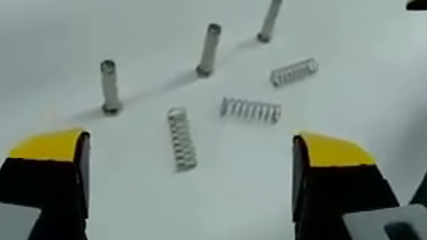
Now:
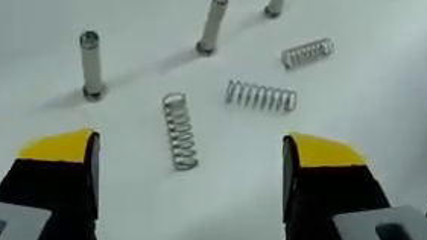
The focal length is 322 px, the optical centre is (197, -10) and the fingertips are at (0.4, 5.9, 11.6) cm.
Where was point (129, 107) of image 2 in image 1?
[140, 120]
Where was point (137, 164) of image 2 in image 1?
[147, 166]
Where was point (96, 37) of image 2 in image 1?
[113, 64]
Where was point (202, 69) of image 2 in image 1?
[201, 88]
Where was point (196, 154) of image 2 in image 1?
[195, 157]
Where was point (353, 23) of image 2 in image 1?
[340, 42]
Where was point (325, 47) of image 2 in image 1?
[310, 67]
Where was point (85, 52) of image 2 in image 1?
[105, 76]
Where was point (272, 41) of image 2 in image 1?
[263, 63]
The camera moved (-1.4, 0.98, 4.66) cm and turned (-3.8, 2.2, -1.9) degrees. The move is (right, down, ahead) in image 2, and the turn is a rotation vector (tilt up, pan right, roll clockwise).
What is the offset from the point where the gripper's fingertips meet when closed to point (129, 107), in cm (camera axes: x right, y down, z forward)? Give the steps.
In image 1: (140, 120)
Lens distortion: too large to triangulate
Depth by eye ≈ 20.7 cm
Right of the camera ≈ -4.6 cm
Down from the camera ≈ 8.0 cm
Offset = (right, down, depth) - fingertips = (-4.6, 8.0, 20.7) - (0.4, 5.9, 11.6) = (-5.0, 2.1, 9.1) cm
Between the fingers? no
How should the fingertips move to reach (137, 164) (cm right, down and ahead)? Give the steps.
In image 1: (147, 166)
Lens distortion: too large to triangulate
Depth by eye ≈ 17.4 cm
Right of the camera ≈ -3.6 cm
Down from the camera ≈ 10.7 cm
Offset = (right, down, depth) - fingertips = (-3.6, 10.7, 17.4) - (0.4, 5.9, 11.6) = (-4.0, 4.8, 5.8) cm
Between the fingers? no
